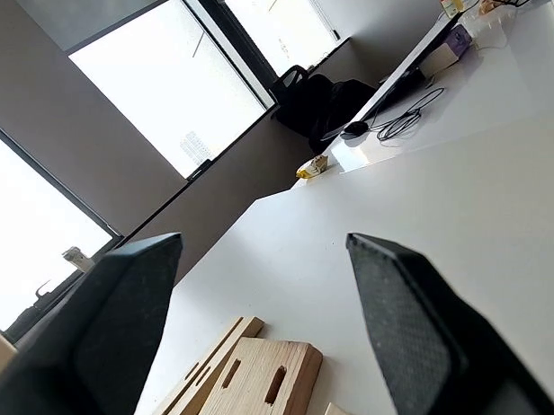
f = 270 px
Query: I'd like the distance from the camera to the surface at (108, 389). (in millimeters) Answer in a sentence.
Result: The camera is separated from the surface at (108, 389) by 59 millimetres.
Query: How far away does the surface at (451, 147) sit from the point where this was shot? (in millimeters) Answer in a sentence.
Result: In camera coordinates, the surface at (451, 147) has a depth of 453 millimetres.
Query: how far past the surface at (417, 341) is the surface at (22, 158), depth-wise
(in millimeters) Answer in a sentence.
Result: The depth of the surface at (22, 158) exceeds that of the surface at (417, 341) by 1253 millimetres.
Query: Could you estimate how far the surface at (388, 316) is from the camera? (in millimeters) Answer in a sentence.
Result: From the lens, the surface at (388, 316) is about 73 millimetres away.
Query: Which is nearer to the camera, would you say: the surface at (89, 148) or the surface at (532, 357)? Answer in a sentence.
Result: Of the surface at (89, 148) and the surface at (532, 357), the camera is closer to the surface at (532, 357).
